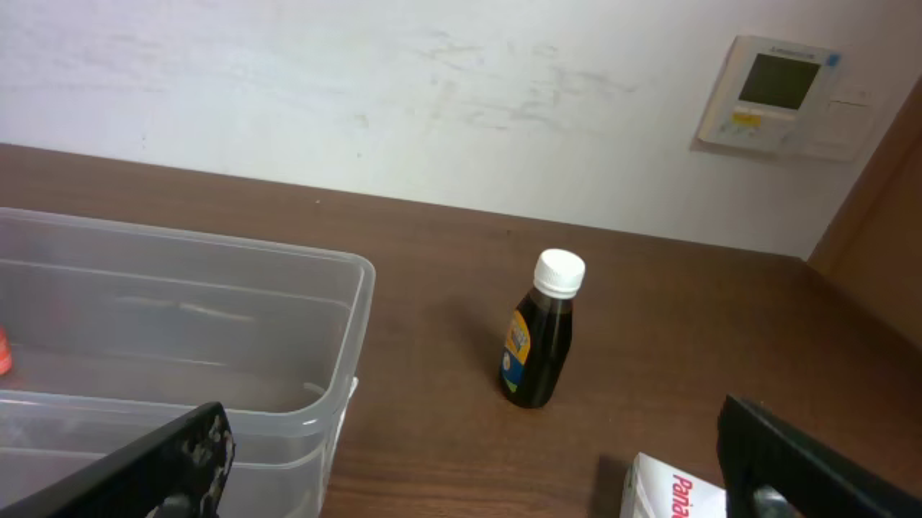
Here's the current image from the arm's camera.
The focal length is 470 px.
| the container seen at <162, 321> along-axis offset from fingertips | 17.9 cm. |
| the white cap along-axis offset from fingertips | 19.4 cm. |
| the white cap side relative to gripper (left/right) | Right. |
| the dark bottle lateral side relative to the gripper | Right. |
| TCP to the dark bottle along tool axis | 18.9 cm. |
